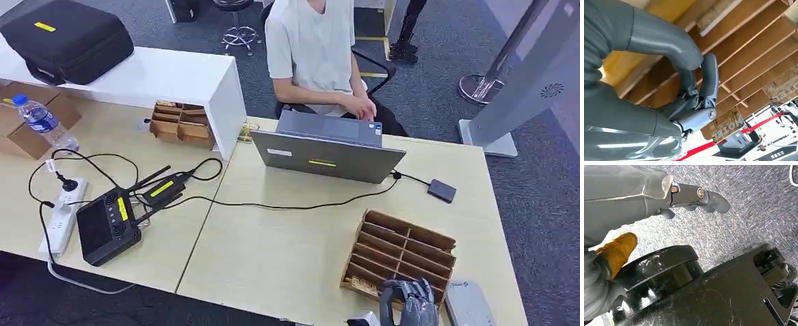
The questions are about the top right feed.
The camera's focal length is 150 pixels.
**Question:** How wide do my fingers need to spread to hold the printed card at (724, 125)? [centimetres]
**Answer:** 3.3cm

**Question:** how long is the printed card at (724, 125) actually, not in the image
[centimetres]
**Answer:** 5.6cm

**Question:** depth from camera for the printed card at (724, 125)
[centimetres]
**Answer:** 21.7cm

